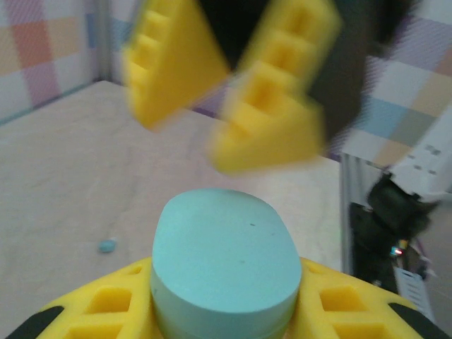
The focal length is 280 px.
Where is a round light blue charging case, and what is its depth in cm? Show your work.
Location: (227, 273)
Edges: (152, 263), (300, 263)
Size in pixels = 300 - 152 = 148 px
True size ≈ 3.5 cm
Distance from the camera = focal length * true size / size in pixels = 280 * 3.5 / 148 = 6.6 cm
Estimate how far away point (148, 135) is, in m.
0.636
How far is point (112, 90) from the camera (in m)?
0.773
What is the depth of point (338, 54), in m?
0.075
